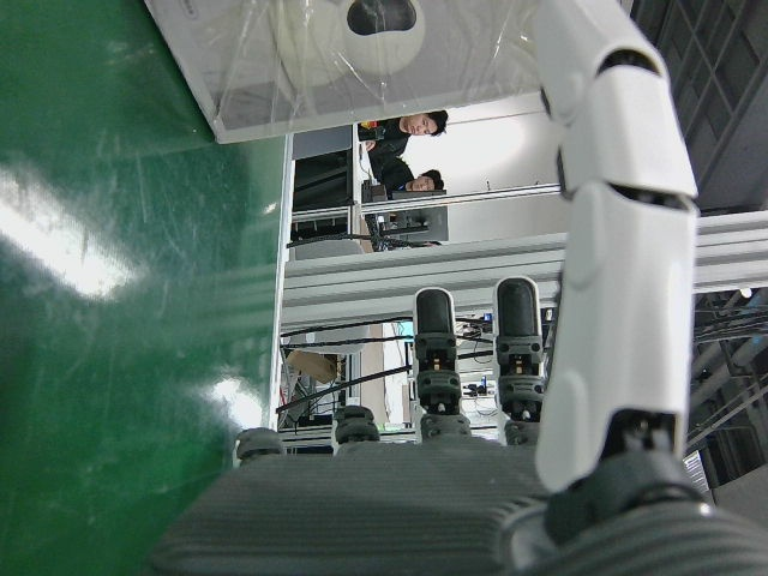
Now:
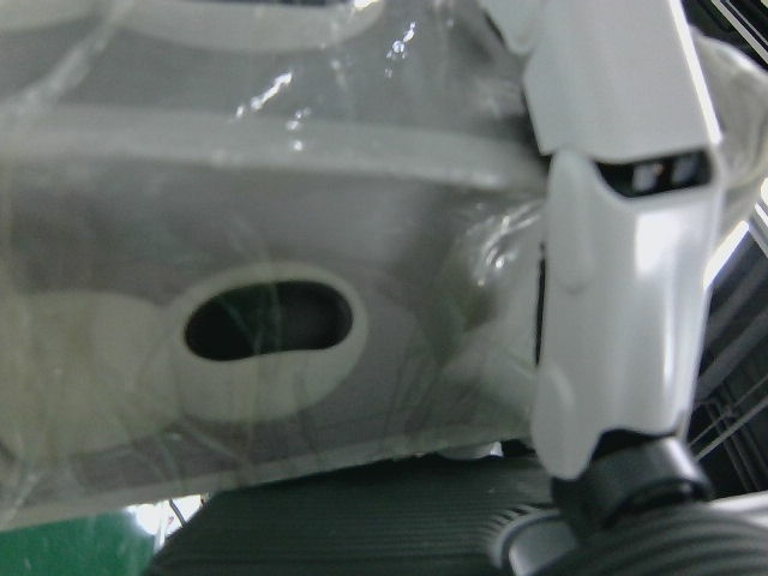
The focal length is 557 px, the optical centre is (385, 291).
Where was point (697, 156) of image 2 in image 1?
on the gripper
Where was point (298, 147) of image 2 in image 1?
out of view
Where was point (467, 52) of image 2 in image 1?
out of view
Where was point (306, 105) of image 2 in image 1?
out of view
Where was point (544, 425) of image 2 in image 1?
moved
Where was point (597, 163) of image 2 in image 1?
moved
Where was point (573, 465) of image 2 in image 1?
moved
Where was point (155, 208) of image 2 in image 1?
out of view
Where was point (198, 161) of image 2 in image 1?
out of view
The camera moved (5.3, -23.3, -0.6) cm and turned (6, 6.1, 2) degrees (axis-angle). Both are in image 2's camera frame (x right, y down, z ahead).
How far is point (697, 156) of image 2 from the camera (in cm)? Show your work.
Match in image 1: it moves with the camera, so can't triangulate
Depth by eye ~ 8.9 cm
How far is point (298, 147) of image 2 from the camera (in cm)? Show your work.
Match in image 1: out of view, so can't triangulate
Depth by eye ~ 10.8 cm
